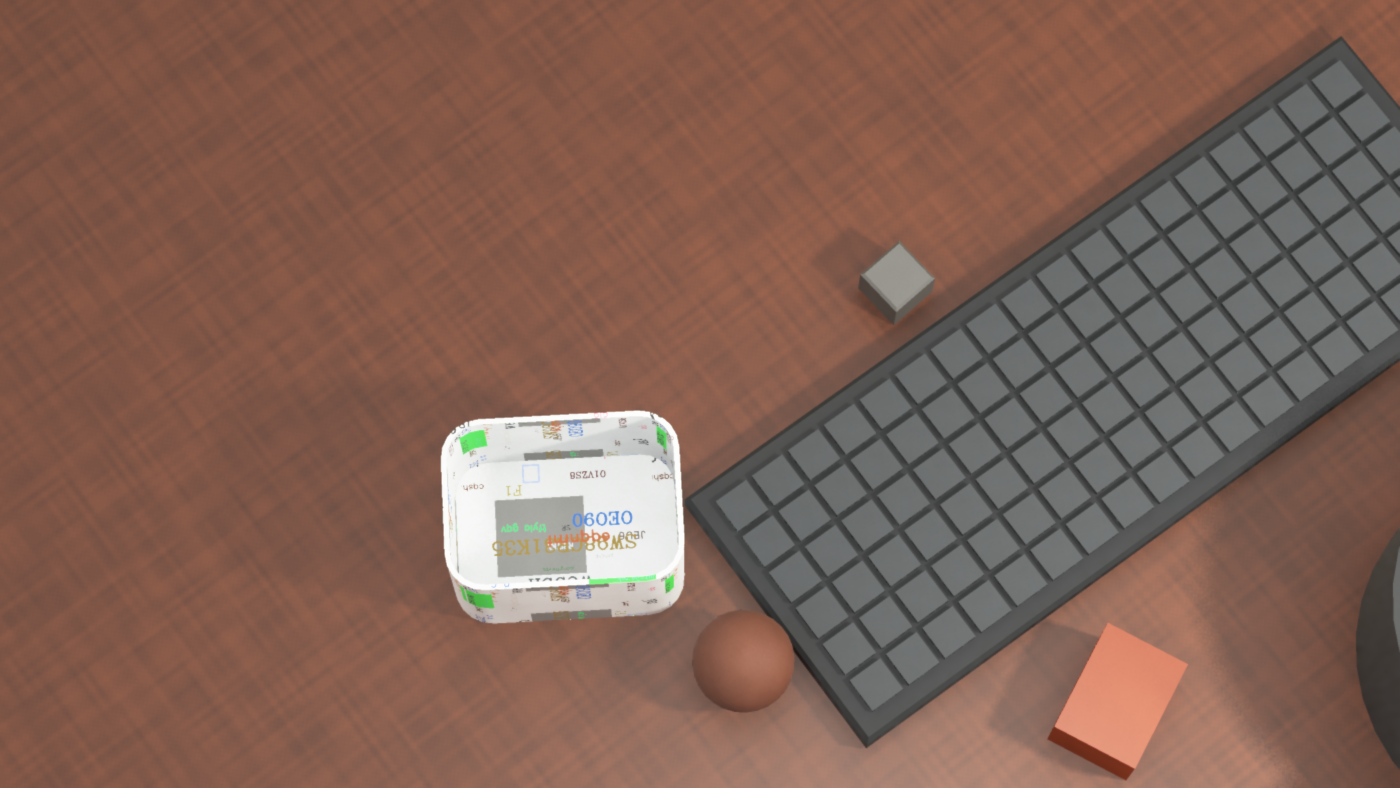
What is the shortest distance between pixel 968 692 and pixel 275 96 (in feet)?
1.320

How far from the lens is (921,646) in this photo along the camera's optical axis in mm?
1485

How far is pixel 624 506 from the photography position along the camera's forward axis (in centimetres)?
151.5

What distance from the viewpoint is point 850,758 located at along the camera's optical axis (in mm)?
1490

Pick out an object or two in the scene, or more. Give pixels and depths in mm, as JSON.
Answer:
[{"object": "ball", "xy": [743, 661], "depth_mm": 1458}, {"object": "bin", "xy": [563, 516], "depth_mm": 1514}]

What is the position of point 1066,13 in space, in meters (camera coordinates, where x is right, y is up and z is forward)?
(0.163, 0.169, 1.579)

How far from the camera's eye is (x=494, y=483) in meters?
1.518

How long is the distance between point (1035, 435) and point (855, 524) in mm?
87

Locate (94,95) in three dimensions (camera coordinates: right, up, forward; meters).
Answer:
(-0.268, 0.132, 1.567)

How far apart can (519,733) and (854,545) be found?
0.531 feet

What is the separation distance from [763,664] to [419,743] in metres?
0.152

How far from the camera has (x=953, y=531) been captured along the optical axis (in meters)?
1.502

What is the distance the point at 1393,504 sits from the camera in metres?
1.520

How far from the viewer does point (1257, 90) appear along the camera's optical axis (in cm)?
157.0

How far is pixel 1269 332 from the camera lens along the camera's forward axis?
152.2cm
